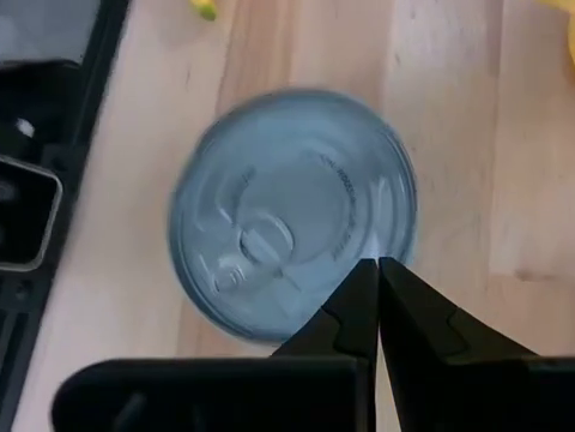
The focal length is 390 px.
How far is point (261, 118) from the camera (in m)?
0.14
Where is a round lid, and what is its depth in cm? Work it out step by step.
Location: (294, 199)
Opposite edges: (178, 276), (395, 137)
Size in the image = √((395 − 178)² + (276 − 137)²) = 258 px
Real size ≈ 8.8 cm
Depth = focal length × real size ÷ size in the image = 390 × 8.8 ÷ 258 = 13.3 cm
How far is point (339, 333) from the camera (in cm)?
6.5
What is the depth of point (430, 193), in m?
0.15
